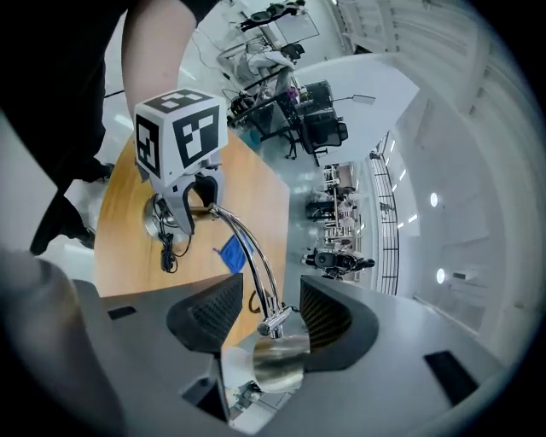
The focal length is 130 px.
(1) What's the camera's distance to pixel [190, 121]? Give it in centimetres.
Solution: Estimated at 8.6 cm.
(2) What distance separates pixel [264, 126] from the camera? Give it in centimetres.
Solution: Roughly 157.3 cm from the viewpoint.
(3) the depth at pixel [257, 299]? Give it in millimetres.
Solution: It's about 633 mm away.
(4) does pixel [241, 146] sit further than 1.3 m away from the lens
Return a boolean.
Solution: false
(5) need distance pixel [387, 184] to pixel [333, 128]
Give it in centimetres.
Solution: My estimate is 422.4 cm.
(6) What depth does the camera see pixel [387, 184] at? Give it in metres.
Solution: Estimated at 4.151 m.
